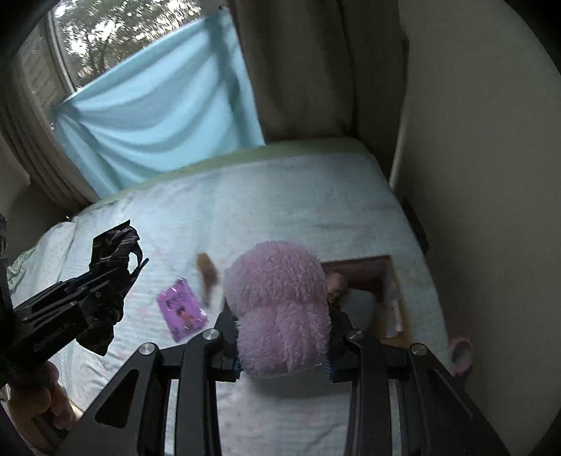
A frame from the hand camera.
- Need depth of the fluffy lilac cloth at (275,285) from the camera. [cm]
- The fluffy lilac cloth at (275,285) sits about 8.5 cm away.
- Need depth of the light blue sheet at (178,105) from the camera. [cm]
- The light blue sheet at (178,105) sits about 78.1 cm away.
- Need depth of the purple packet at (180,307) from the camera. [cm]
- The purple packet at (180,307) sits about 47.4 cm away.
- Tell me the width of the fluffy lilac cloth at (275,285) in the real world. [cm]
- Roughly 3.9 cm.
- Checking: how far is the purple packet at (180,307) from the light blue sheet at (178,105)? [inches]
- My estimate is 34.5 in.
